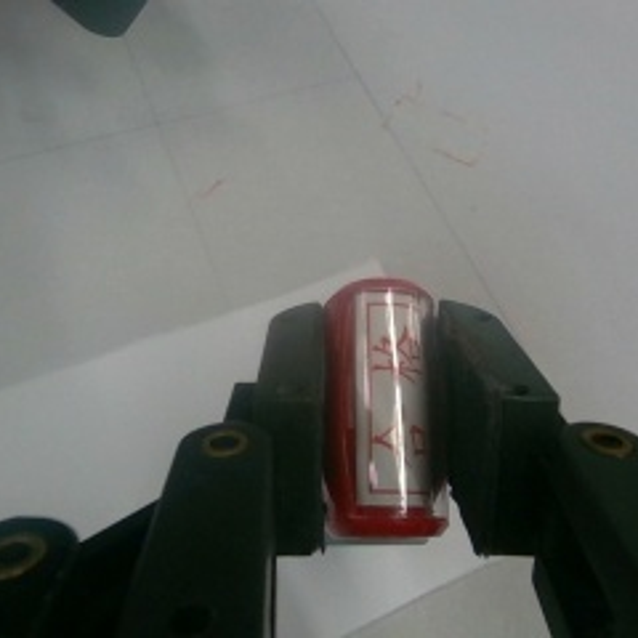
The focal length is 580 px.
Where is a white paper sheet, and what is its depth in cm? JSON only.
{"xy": [73, 434], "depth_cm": 17.8}
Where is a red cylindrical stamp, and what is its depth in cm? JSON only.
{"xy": [386, 490], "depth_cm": 8.5}
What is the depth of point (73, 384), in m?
0.186
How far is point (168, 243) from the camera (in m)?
0.213
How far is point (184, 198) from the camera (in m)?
0.223
